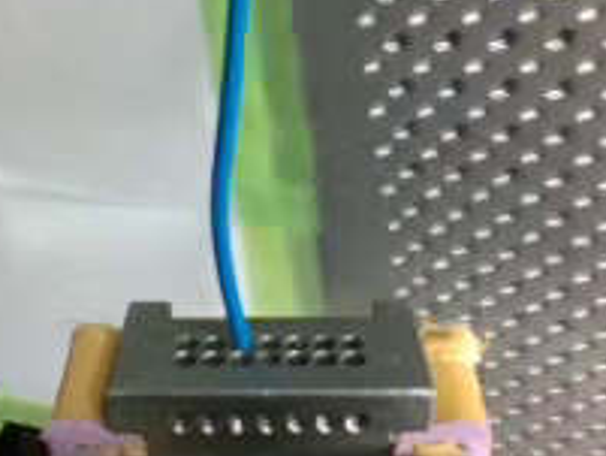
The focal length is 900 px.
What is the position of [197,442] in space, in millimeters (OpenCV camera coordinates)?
(-14, 28, 117)

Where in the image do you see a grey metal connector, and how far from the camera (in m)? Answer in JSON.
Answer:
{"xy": [266, 394], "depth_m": 0.113}

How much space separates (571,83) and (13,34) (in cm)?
25.2

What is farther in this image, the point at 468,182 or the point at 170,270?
the point at 170,270

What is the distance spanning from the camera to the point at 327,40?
14.21 inches

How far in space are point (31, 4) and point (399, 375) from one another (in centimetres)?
34.2

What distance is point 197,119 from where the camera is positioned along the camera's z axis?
1.349 feet

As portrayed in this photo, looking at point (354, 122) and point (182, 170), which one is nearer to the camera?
point (354, 122)

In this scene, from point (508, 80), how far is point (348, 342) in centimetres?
24.6

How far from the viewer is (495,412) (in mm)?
461

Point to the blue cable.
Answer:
(230, 113)

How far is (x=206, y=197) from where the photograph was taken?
44.0 centimetres

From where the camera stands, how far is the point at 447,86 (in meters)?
0.359

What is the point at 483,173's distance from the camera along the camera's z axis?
0.374 metres

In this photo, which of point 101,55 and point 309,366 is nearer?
point 309,366

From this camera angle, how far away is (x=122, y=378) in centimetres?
11.4

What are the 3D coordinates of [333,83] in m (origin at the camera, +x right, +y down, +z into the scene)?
(0.012, -0.059, 0.372)

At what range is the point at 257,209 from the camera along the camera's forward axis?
17.00 inches

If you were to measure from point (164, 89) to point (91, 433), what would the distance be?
308mm
